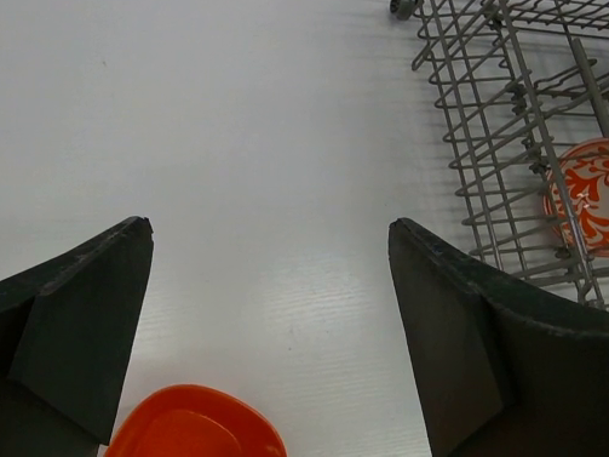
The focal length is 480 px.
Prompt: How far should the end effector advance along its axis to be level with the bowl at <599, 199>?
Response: Roughly 0.188 m.

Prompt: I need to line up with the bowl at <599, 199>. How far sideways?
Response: 0.311 m right.

